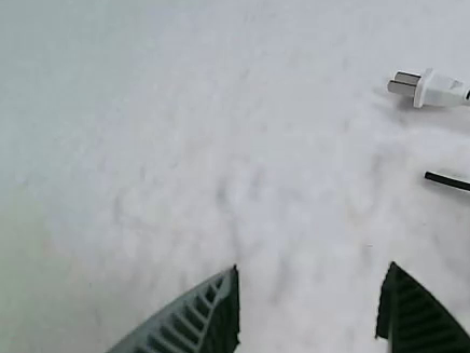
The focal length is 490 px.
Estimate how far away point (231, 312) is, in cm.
11.6
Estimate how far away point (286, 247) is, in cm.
21.7
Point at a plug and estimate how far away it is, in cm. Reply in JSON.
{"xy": [436, 90], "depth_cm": 23.7}
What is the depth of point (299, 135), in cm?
24.9
